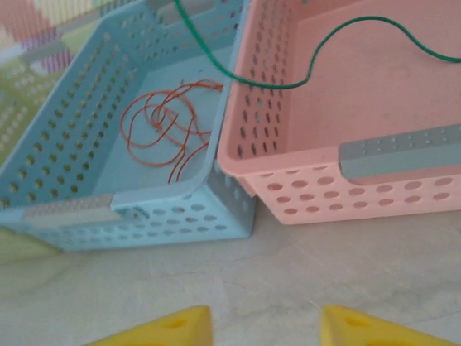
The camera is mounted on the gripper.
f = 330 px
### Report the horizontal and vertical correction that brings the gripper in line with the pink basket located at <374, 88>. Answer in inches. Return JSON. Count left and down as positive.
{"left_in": -3.7, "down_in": -1.4}

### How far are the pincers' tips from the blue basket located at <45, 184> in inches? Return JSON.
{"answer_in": 11.4}

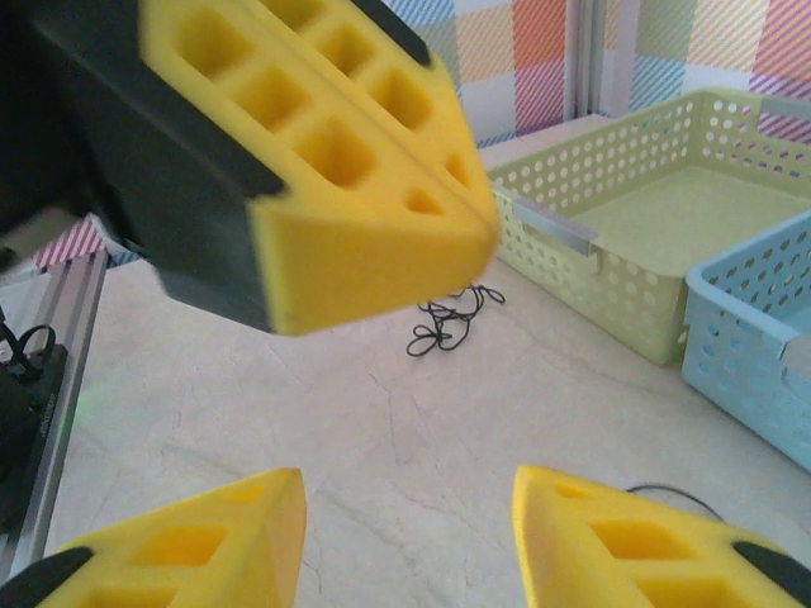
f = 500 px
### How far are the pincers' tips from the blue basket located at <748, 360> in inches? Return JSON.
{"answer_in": 9.7}

